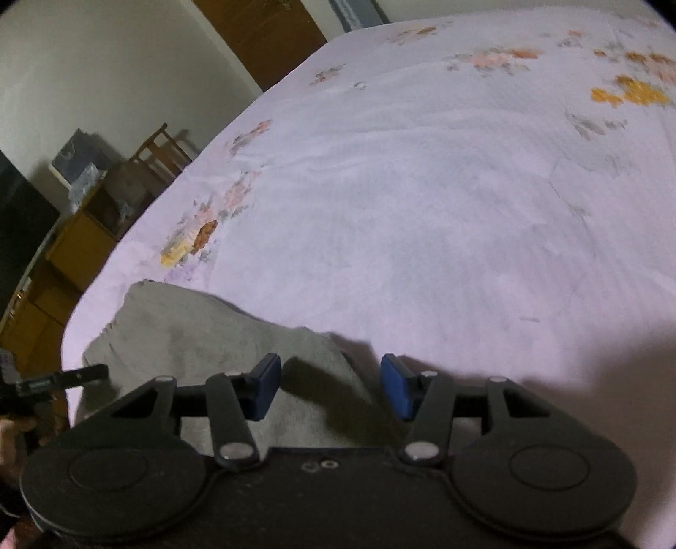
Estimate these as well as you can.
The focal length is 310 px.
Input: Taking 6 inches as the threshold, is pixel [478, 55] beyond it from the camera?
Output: yes
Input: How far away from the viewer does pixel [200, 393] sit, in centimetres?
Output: I'd estimate 9.0 centimetres.
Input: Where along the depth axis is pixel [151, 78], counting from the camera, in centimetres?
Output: The camera is 145.6 centimetres from pixel [151, 78].
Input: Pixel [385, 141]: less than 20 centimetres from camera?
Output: no
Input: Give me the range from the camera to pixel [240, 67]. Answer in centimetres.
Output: Around 187.0 centimetres.
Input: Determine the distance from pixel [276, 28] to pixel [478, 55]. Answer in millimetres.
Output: It's about 1834 millimetres.
